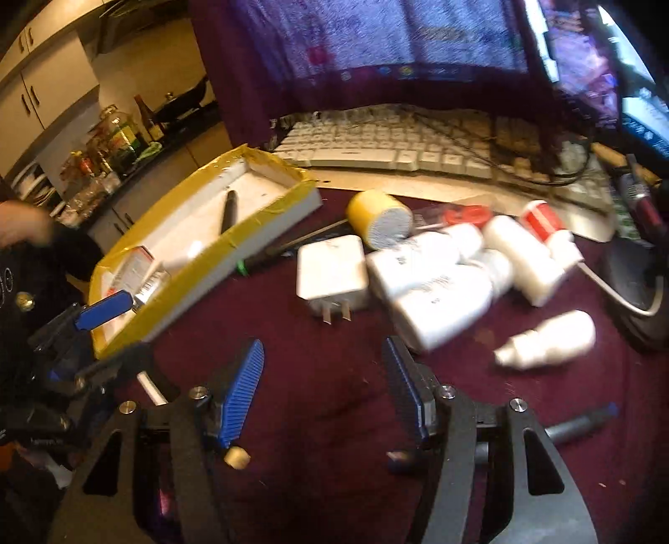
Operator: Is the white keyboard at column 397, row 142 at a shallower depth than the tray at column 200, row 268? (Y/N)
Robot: N
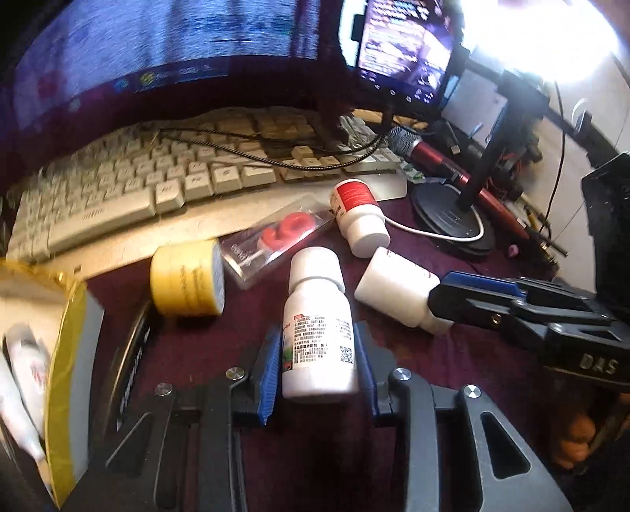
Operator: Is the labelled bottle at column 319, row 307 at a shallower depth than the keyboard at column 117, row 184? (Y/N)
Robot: Y
